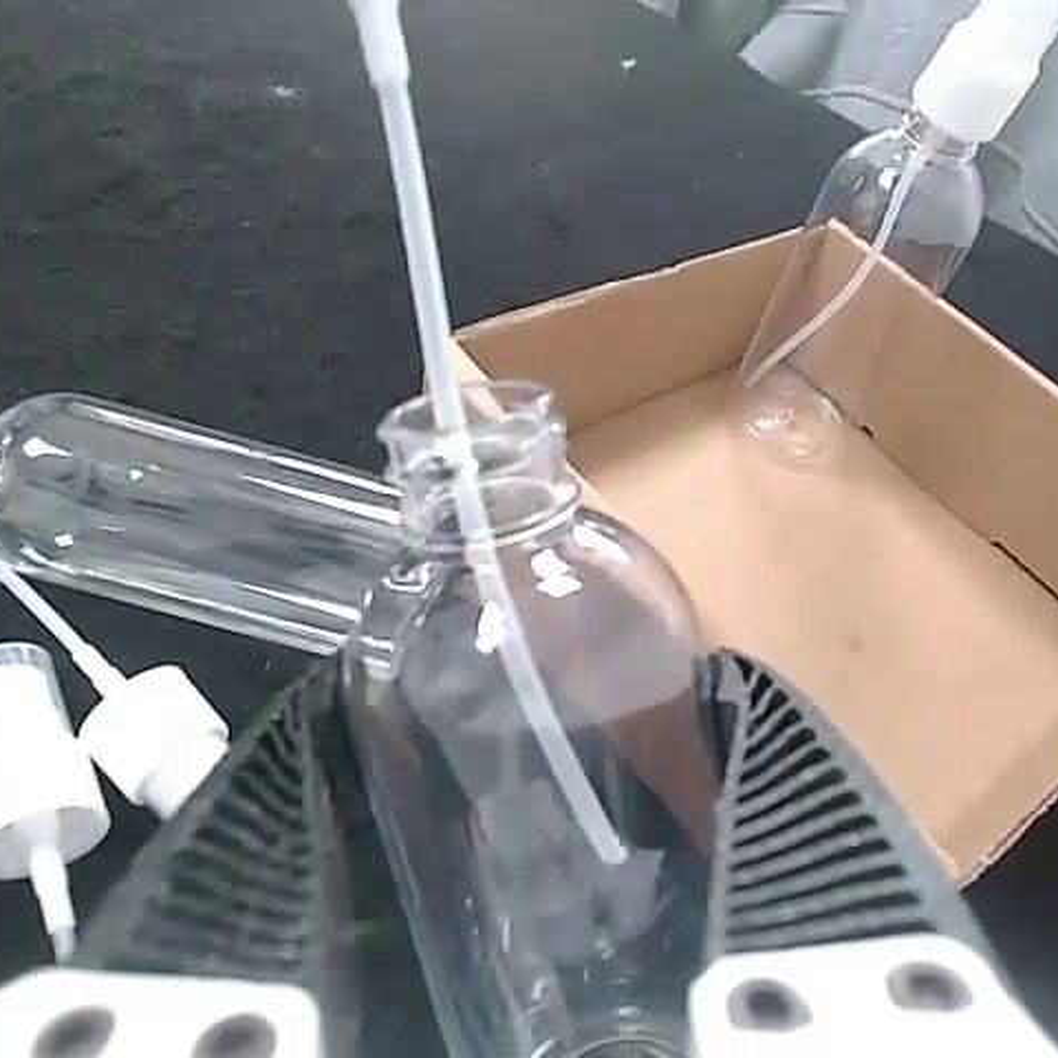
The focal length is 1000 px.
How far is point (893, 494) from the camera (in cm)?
31.6
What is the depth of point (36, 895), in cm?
18.7
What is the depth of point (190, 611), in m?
0.22
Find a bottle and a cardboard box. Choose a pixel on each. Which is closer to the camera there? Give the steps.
Bottle: at (126, 505), depth ≈ 21.3 cm
Cardboard box: at (992, 578), depth ≈ 30.2 cm
Comparison: 21.3 < 30.2
Answer: bottle
